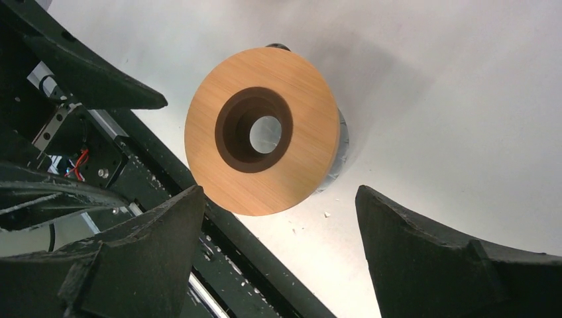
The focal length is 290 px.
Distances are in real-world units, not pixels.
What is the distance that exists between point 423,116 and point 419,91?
0.024 m

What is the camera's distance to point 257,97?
0.663ft

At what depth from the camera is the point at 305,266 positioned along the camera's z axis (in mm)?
289

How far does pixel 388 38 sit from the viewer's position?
275 millimetres

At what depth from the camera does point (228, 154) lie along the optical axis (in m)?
0.207

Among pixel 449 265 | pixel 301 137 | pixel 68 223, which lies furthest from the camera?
pixel 68 223

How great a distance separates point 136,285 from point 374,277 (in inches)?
3.55

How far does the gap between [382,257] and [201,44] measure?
341 millimetres

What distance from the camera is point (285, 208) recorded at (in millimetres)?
188

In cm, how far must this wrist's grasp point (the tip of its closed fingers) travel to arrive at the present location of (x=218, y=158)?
7.8

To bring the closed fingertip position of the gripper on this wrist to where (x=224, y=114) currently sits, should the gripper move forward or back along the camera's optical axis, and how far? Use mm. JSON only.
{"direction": "forward", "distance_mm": 62}

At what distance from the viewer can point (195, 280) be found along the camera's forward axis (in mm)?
332

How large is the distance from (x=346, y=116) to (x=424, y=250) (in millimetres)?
219

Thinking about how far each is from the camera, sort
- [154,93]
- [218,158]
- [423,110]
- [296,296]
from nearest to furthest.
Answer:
[218,158] → [154,93] → [423,110] → [296,296]

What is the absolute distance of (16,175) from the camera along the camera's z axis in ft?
0.526

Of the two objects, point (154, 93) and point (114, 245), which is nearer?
point (114, 245)

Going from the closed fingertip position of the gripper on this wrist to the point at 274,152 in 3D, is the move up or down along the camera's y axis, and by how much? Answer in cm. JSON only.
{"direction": "up", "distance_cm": 2.2}

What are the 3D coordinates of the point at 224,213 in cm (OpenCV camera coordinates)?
(-6.9, 6.4, 33.6)

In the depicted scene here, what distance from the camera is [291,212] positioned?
299 mm

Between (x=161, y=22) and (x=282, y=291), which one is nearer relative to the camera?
(x=282, y=291)

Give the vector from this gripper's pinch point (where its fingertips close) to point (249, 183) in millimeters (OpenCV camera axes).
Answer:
(-22, 0, 50)

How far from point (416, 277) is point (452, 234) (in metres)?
0.017

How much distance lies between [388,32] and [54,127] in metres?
0.310

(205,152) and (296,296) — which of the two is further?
(296,296)

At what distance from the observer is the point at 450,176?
24.7 cm

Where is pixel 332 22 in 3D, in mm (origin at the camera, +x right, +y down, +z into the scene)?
(51, -143, 298)

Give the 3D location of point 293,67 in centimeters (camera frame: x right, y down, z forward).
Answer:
(0.7, -6.2, 19.4)
